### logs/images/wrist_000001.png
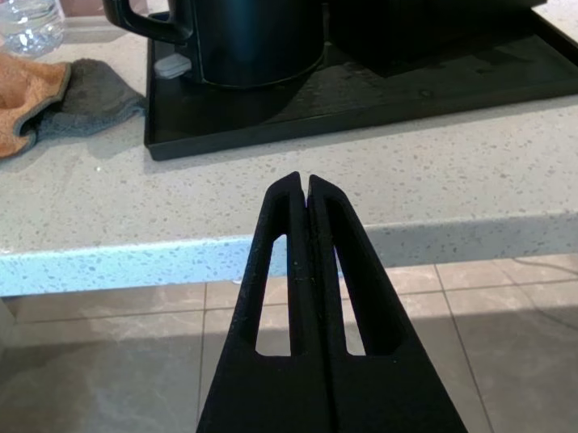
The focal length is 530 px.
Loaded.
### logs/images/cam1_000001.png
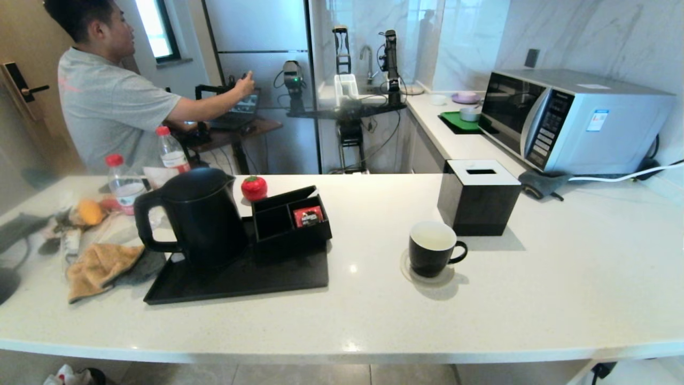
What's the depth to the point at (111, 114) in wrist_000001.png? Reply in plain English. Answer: Its depth is about 43.8 cm.
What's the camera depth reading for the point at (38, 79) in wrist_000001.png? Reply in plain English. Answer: The depth is 41.4 cm.
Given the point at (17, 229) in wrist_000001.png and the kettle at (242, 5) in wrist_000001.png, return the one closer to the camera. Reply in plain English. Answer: The closer one is the point at (17, 229) in wrist_000001.png.
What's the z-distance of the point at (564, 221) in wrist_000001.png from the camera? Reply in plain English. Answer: Roughly 34.4 cm from the viewpoint.
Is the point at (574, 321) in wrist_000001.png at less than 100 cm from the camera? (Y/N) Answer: N
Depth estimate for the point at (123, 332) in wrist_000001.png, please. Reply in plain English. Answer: I'd say 136.6 cm.
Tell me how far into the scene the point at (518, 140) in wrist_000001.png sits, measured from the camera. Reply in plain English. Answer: It's 39.2 cm away.
